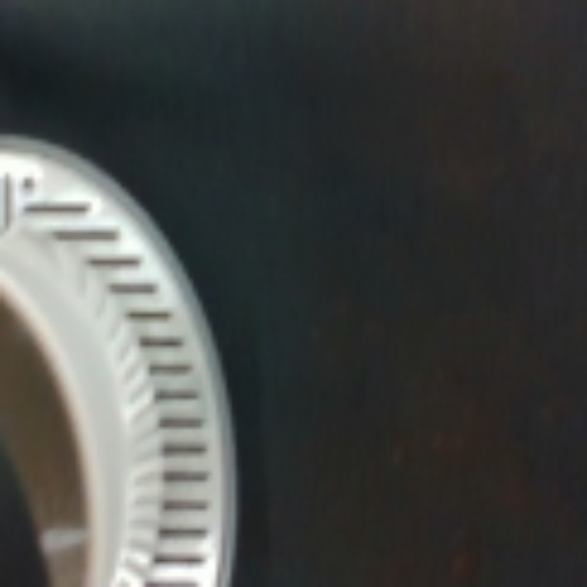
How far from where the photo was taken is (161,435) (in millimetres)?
368

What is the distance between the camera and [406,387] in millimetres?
393

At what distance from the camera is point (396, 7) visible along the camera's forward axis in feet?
1.283

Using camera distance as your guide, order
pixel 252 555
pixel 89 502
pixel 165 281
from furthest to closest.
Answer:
pixel 252 555 → pixel 165 281 → pixel 89 502

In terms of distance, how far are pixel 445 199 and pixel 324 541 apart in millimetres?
85

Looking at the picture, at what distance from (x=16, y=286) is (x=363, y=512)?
14.9cm

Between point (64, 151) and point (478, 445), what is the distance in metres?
0.152

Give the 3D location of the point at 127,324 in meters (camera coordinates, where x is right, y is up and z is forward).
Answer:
(-0.052, -0.007, 0.365)

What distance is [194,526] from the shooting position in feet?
1.213

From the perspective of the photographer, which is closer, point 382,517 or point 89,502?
point 89,502

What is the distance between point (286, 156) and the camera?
392 millimetres

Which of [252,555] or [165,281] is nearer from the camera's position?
[165,281]

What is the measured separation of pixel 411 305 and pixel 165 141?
8.9 cm

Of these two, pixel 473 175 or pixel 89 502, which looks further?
pixel 473 175

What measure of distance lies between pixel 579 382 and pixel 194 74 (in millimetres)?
143

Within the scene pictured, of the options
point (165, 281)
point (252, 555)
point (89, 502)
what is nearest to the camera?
point (89, 502)

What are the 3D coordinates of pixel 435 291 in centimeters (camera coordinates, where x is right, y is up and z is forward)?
(4.7, 0.1, 39.2)

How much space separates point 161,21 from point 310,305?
0.080 meters

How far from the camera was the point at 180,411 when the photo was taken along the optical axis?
36.8 centimetres

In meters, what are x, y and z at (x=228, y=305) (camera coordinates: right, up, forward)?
(-0.022, -0.003, 0.392)

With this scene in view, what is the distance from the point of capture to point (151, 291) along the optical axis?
0.369 meters

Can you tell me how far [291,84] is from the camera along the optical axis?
15.42 inches

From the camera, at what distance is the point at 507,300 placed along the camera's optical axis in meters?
0.392
